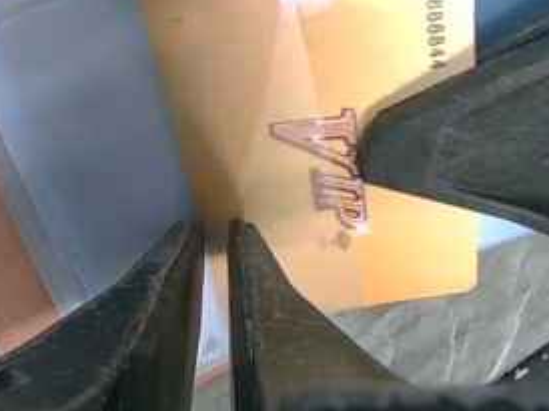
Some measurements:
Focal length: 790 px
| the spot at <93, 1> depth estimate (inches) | 5 |
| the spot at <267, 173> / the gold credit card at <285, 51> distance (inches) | 1 |
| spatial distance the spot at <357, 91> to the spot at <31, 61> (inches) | 2 |
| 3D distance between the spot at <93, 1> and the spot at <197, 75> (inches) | 1 |
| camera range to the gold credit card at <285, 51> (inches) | 5 |
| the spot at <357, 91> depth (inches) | 6 |
